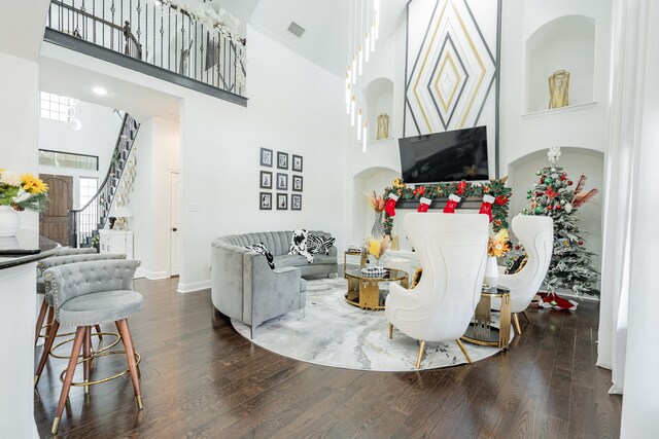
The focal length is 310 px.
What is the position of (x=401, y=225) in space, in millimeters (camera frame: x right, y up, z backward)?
(1694, -146, -7348)

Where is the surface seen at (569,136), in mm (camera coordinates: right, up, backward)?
(3889, 1349, -5020)

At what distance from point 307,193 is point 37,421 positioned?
229 inches

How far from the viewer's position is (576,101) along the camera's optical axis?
5.34 m

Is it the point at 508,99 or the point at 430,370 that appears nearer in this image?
the point at 430,370

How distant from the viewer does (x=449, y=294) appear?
2.50 m

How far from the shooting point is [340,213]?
8133 millimetres

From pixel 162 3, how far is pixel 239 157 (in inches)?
101

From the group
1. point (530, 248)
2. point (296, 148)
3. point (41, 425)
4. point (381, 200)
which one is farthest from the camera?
point (296, 148)

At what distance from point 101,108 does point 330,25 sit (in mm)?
8073

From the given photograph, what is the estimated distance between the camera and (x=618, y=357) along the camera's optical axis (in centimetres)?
224

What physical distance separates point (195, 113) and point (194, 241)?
210cm

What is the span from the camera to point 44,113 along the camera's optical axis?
937 cm

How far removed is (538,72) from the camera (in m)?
5.73

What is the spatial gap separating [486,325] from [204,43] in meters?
7.27

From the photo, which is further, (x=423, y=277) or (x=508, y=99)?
(x=508, y=99)

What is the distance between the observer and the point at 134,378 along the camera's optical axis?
2039 millimetres

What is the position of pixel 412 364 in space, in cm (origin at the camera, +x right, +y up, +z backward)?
(71, -124, -266)

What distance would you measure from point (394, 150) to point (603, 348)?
5329 millimetres

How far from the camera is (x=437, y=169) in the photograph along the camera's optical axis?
6.33 meters

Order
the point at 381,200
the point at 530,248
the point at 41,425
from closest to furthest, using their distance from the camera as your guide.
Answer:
1. the point at 41,425
2. the point at 530,248
3. the point at 381,200

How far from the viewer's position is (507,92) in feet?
18.7

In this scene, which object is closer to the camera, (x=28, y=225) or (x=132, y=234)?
(x=28, y=225)
